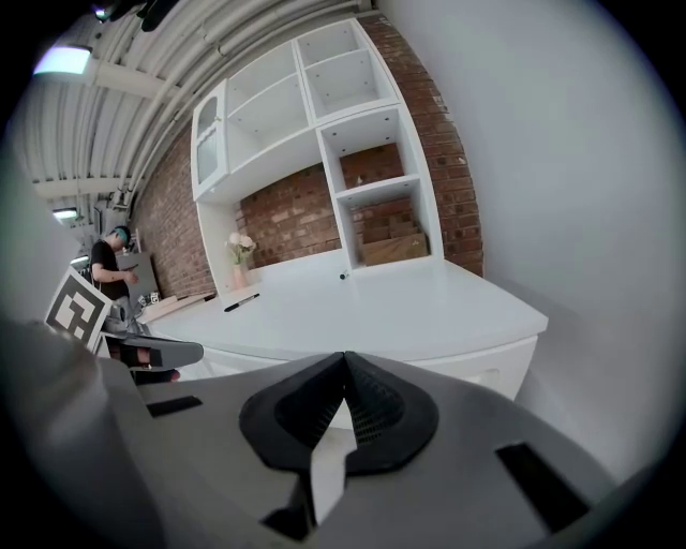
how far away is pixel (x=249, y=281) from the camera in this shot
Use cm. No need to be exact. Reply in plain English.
Looking through the camera, pixel (x=249, y=281) is about 83 cm away.

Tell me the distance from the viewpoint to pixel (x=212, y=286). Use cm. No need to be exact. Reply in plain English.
In this image, the depth of pixel (x=212, y=286) is roughly 116 cm.

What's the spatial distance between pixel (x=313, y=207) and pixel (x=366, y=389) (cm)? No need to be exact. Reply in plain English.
The actual distance between pixel (x=313, y=207) and pixel (x=366, y=389) is close to 85 cm.

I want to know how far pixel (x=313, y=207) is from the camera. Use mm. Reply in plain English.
From where the picture was taken, pixel (x=313, y=207) is about 801 mm away.

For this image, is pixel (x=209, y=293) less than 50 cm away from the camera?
No.

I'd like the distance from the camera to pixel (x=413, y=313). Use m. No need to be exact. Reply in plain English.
Looking through the camera, pixel (x=413, y=313) is about 0.21 m away.

